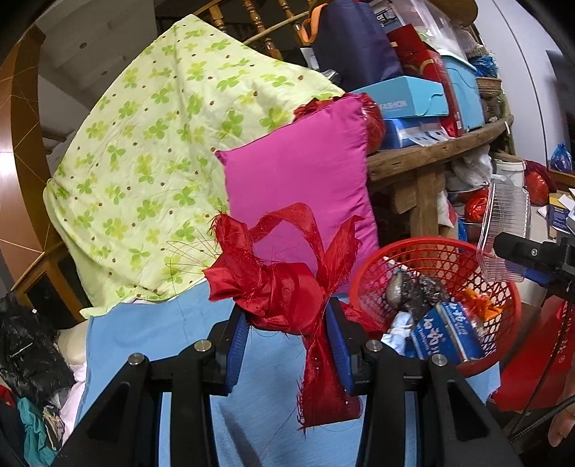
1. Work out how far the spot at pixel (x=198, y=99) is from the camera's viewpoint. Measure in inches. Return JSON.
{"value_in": 28.9}
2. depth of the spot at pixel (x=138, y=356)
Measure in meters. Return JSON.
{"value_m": 0.060}
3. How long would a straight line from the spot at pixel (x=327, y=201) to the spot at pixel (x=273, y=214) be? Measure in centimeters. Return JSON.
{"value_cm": 26.2}
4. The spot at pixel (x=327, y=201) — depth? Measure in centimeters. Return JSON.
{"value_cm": 38.3}
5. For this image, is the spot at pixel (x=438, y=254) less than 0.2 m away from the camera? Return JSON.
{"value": false}
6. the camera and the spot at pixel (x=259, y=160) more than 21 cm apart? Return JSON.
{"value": true}
